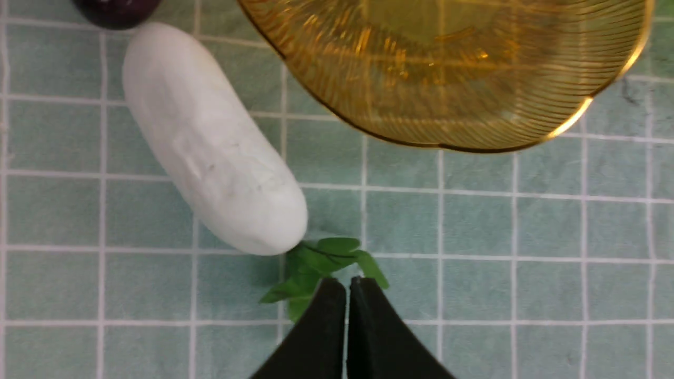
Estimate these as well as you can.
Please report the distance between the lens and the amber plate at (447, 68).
Approx. 28.8 cm.
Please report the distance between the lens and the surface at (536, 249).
Approx. 29.5 cm.
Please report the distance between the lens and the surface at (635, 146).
Approx. 31.0 cm.
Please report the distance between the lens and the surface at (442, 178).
Approx. 28.6 cm.
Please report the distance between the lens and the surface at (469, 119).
Approx. 27.9 cm.
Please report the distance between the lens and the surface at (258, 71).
Approx. 26.8 cm.
